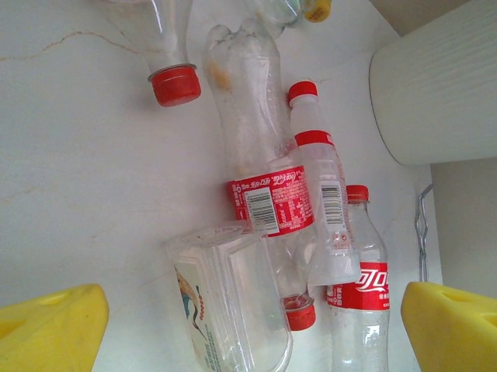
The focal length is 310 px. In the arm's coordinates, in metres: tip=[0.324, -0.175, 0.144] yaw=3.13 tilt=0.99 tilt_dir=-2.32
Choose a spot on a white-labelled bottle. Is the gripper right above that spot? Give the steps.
White-labelled bottle: pixel (335, 263)
Where the gripper would land: (103, 278)
Offset right in the image: about 0.167 m
Offset up in the image: about 0.005 m
Image right, in the arm's axes = (cos(yaw), sin(yaw)) = (cos(3.13), sin(3.13)) = (-1.000, 0.012)
Image up, in the arm's axes = (-sin(yaw), cos(yaw)) = (-0.012, -1.000)
Move = offset right * image right + offset up * image up = 0.167 * (-1.000, 0.012) + 0.005 * (-0.012, -1.000) = (-0.167, -0.003) m
Target = tip + move = (0.324, -0.175) + (-0.167, -0.003) = (0.157, -0.178) m
Distance to move = sqrt((-0.167)^2 + (-0.003)^2) = 0.167 m
Lined up (within 0.02 m)? 0.167 >= 0.02, so no
